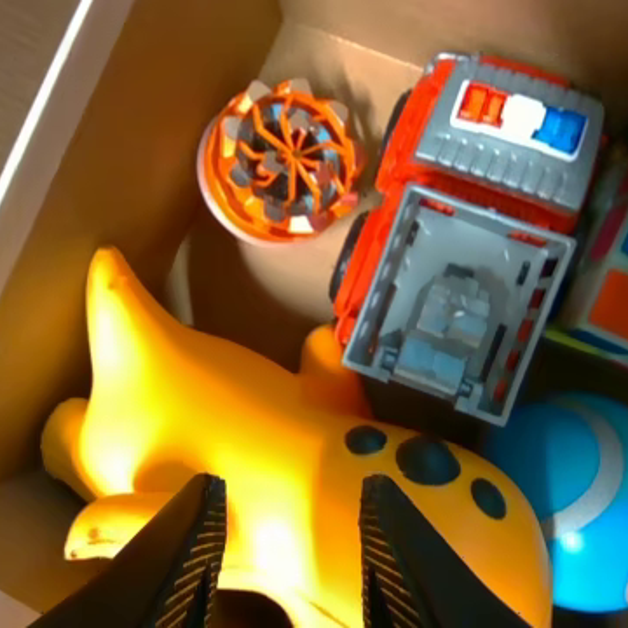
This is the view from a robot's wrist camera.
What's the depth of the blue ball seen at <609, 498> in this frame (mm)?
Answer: 139 mm
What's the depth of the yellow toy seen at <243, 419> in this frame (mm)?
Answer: 139 mm
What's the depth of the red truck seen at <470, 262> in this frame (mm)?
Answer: 131 mm
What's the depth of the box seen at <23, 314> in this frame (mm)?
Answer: 137 mm
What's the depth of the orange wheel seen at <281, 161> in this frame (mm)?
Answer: 177 mm
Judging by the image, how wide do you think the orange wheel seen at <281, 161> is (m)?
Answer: 0.051 m
